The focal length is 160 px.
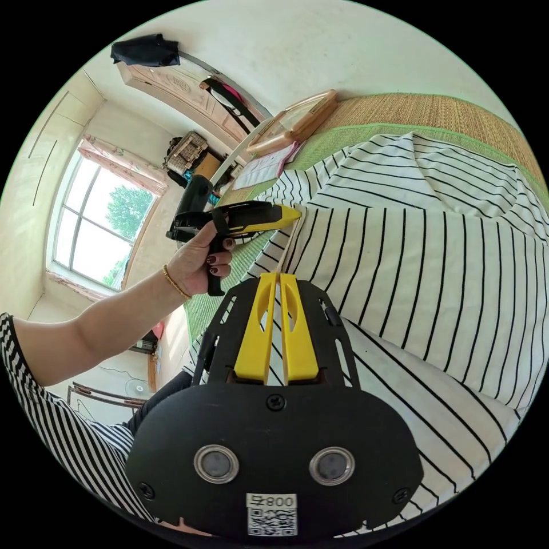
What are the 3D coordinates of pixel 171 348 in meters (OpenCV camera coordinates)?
(-1.741, 1.163, 2.162)

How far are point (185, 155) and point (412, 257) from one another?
220.3 centimetres

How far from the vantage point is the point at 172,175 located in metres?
1.81

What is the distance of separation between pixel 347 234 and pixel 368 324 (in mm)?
114

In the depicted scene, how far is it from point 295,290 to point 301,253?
5.31 inches

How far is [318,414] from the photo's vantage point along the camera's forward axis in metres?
0.04

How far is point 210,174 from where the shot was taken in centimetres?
175.3

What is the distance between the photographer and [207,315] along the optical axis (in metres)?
0.34

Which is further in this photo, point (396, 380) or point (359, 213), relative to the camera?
point (359, 213)

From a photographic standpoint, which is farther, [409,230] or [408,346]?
[409,230]

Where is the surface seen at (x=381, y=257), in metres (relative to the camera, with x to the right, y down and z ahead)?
(0.116, -0.023, 0.156)

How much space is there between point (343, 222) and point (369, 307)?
0.389 feet

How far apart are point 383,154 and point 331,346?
31.2 centimetres

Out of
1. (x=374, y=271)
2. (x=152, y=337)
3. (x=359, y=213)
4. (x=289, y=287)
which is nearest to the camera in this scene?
(x=289, y=287)

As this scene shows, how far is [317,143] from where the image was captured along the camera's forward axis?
1.075ft

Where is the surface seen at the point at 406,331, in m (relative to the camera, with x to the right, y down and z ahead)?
(0.122, 0.051, 0.116)

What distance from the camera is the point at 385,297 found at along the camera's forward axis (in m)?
0.14

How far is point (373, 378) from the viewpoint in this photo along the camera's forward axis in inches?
4.77

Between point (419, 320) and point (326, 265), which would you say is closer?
point (419, 320)

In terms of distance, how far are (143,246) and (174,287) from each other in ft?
10.42

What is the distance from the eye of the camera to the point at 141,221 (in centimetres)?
214.3

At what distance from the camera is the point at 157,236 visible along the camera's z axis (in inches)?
93.83

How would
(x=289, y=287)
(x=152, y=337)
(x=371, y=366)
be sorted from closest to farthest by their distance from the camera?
1. (x=289, y=287)
2. (x=371, y=366)
3. (x=152, y=337)
